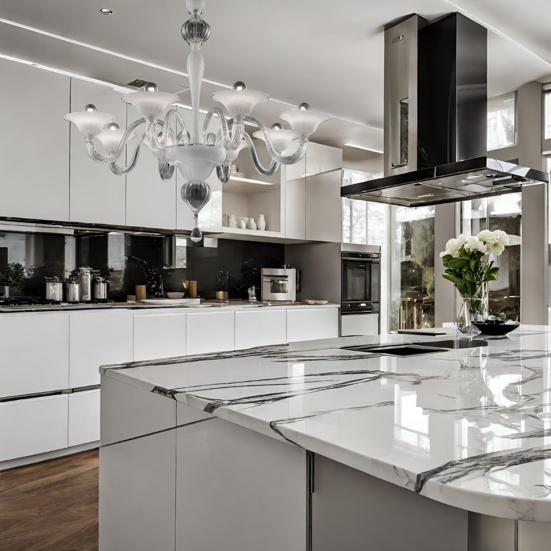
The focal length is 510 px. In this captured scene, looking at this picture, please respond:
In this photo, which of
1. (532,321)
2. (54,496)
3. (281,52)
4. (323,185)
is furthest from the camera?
(323,185)

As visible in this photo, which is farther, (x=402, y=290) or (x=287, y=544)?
(x=402, y=290)

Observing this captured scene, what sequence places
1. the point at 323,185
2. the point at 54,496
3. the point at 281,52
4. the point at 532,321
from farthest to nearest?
the point at 323,185, the point at 532,321, the point at 281,52, the point at 54,496

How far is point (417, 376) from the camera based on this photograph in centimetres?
144

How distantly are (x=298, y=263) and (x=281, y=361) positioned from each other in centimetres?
382

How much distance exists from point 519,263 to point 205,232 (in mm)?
2665

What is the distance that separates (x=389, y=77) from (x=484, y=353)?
199 centimetres

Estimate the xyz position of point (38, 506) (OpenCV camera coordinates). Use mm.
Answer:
(-1169, 1141, 2500)

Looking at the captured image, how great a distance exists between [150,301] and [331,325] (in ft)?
5.93

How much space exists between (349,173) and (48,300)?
9.85 feet

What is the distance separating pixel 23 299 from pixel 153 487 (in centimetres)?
274

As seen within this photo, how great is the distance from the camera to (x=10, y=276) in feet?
11.8

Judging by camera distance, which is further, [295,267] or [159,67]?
[295,267]

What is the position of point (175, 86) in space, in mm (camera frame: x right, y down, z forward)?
(-773, -1457, 3906)

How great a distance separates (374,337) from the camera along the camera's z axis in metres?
2.42

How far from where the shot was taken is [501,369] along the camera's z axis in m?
1.59

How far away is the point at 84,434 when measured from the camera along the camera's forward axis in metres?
3.36

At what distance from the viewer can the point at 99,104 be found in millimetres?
3652

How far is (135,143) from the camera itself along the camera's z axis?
383 cm

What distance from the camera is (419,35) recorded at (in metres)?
3.11

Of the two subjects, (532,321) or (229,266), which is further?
(229,266)

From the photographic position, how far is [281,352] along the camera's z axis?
189cm

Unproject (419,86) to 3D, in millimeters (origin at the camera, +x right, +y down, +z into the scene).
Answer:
(872, -1148, 3078)
